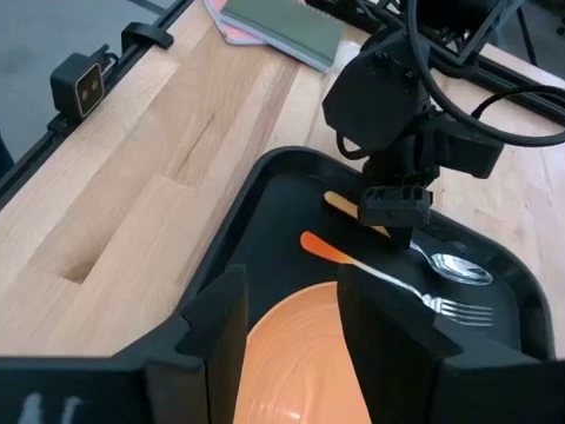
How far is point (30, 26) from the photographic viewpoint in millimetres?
1614

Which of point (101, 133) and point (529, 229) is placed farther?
point (529, 229)

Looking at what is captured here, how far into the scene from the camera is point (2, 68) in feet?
4.745

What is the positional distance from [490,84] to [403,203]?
19.89 inches

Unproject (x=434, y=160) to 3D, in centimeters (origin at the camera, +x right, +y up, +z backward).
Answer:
(12.9, 4.4, -33.2)

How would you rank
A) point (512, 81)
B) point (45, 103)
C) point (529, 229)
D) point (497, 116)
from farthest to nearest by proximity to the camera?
point (45, 103)
point (512, 81)
point (497, 116)
point (529, 229)

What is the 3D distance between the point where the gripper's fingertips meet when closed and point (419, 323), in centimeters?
4.5

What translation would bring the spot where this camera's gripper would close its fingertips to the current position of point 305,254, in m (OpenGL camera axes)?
(0.019, -0.023, -0.265)

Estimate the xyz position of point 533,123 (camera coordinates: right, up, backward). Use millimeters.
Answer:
(427, 152, -677)

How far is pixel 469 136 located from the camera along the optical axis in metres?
0.325

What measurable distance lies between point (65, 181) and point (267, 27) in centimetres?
36.6

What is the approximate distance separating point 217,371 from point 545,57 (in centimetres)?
383.9

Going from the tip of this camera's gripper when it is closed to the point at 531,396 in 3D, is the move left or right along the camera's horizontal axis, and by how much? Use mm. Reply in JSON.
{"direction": "right", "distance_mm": 24}

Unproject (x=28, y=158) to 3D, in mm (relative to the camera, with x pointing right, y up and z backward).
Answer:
(-234, 49, -332)

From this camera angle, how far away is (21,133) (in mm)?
1319

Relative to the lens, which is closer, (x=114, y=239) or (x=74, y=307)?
(x=74, y=307)

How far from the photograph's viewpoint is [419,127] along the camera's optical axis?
1.058 ft

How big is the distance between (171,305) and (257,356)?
8.1 cm

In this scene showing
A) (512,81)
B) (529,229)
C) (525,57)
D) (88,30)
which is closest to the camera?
(529,229)

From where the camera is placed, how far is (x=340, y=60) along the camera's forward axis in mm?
589

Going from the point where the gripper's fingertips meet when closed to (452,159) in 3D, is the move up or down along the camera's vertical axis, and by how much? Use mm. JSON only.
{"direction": "up", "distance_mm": 63}

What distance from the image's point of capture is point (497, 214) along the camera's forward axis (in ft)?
1.674

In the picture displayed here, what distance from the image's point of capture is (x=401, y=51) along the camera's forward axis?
0.248 metres

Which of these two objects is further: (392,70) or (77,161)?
(77,161)

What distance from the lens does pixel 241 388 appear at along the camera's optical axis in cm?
27.0

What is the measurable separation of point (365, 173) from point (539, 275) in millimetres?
280

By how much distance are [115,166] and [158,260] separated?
108 millimetres
